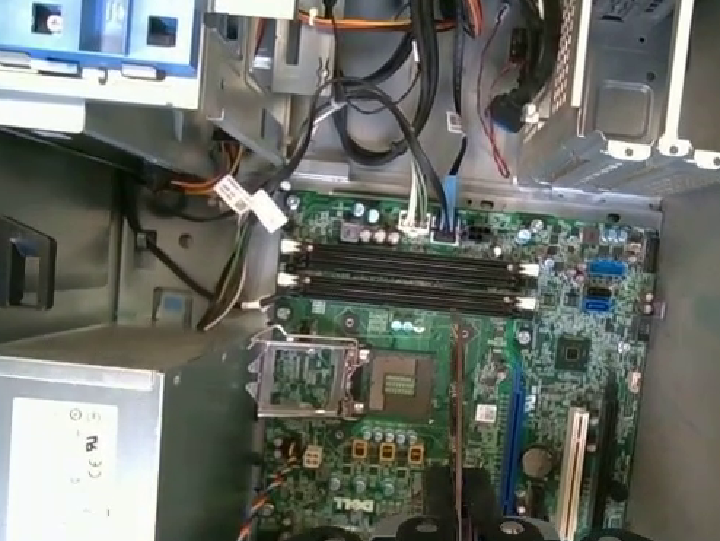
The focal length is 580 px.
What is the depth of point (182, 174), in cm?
33.3
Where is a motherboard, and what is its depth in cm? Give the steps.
Location: (491, 344)
Edge pixels: (263, 365), (639, 396)
Span in pixels = sqrt((639 - 263)^2 + (396 - 365)^2) = 377 px
Physical span ≈ 24.4 cm
Depth = focal length * physical span / span in pixels = 580 * 24.4 / 377 = 37.5 cm
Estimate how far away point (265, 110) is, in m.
0.31
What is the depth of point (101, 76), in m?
0.22
